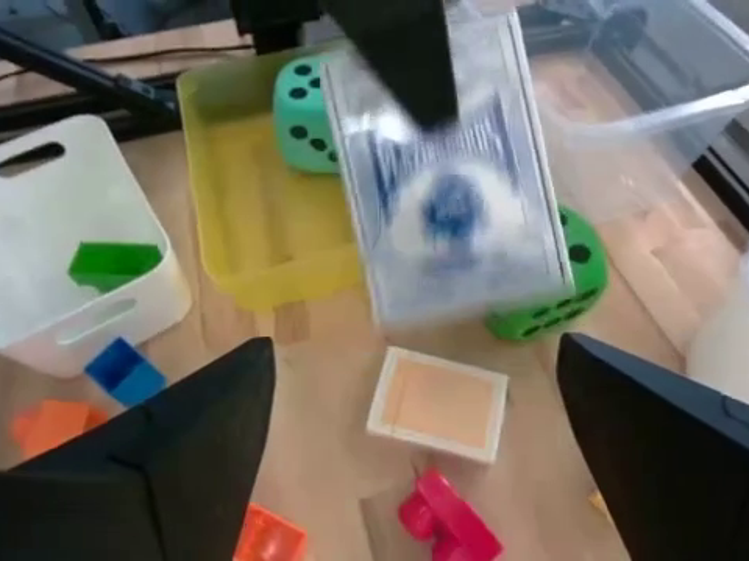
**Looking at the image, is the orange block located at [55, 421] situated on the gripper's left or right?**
Left, as far as I can tell.

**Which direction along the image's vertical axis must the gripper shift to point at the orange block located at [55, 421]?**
Should be down.

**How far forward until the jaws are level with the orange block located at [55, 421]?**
Approximately 19.3 centimetres.

